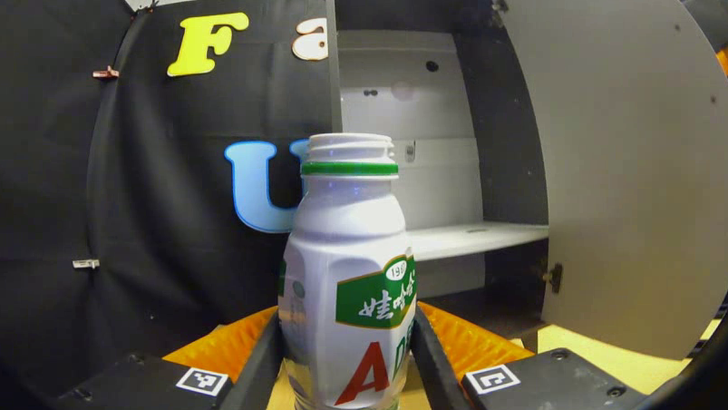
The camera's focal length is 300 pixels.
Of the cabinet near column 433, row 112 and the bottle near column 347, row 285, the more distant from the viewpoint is the cabinet.
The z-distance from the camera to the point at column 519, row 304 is 521 mm.
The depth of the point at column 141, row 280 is 700 mm.
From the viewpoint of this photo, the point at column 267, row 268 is 785 mm away.
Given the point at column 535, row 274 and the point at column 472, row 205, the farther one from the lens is the point at column 472, row 205.
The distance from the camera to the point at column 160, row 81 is 702 mm.
